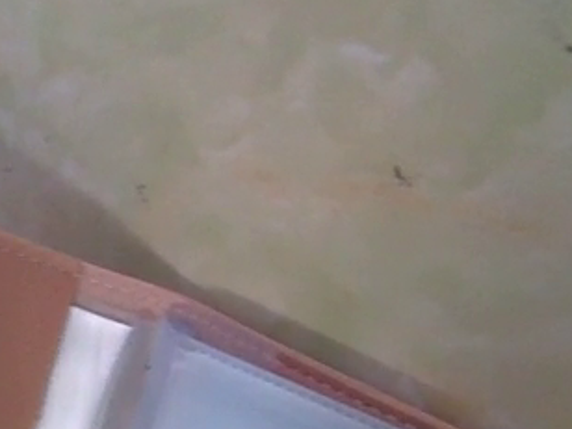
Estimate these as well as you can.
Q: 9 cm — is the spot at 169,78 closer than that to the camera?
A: no
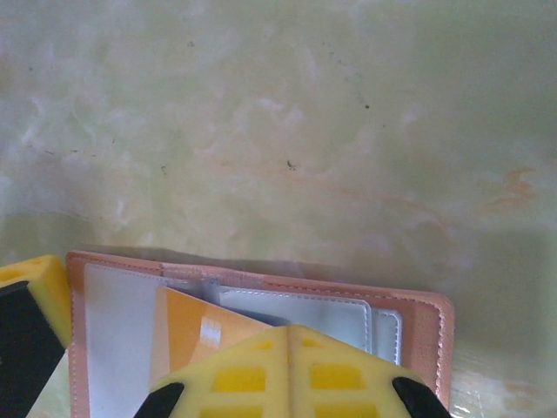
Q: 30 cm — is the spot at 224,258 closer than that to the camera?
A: yes
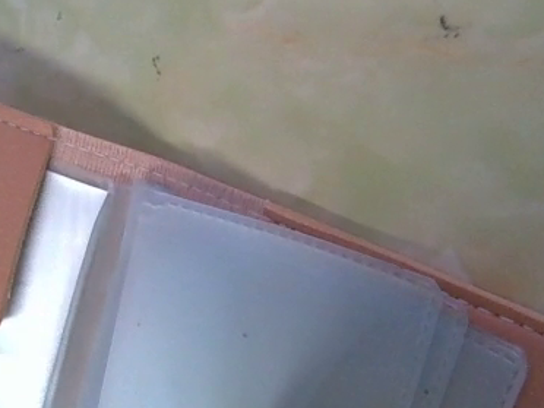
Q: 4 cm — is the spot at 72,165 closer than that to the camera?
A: no
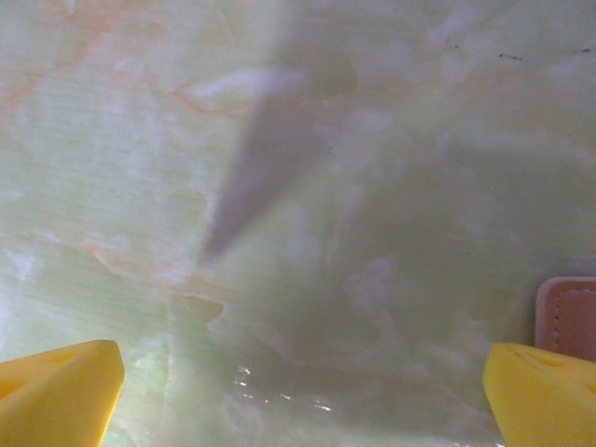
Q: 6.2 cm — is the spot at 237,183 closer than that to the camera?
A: no
